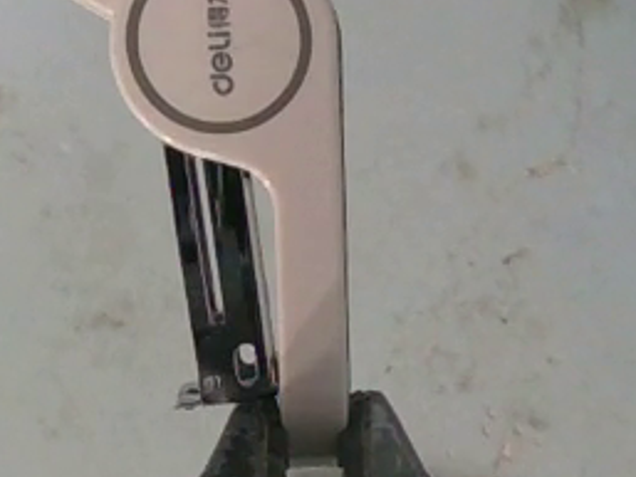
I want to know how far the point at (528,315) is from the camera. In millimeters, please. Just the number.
210
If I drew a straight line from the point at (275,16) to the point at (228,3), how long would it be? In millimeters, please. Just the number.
5
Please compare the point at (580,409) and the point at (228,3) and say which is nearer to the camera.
point at (228,3)
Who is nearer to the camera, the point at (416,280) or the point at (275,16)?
point at (275,16)
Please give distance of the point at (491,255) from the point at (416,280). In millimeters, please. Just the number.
16
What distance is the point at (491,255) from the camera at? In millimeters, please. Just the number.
213
